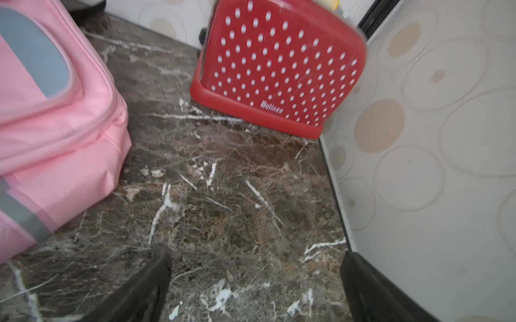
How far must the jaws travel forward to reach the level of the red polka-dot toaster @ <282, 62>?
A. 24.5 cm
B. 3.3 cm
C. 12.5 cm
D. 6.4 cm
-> A
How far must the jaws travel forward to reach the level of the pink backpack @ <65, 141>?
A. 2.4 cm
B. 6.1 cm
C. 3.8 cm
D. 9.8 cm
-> D
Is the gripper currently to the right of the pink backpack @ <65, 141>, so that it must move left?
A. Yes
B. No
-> A
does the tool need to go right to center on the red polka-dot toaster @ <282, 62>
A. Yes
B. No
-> A
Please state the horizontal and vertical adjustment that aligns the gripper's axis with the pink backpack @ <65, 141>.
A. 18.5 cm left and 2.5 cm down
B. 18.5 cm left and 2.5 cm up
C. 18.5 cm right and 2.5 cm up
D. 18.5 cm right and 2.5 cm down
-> B
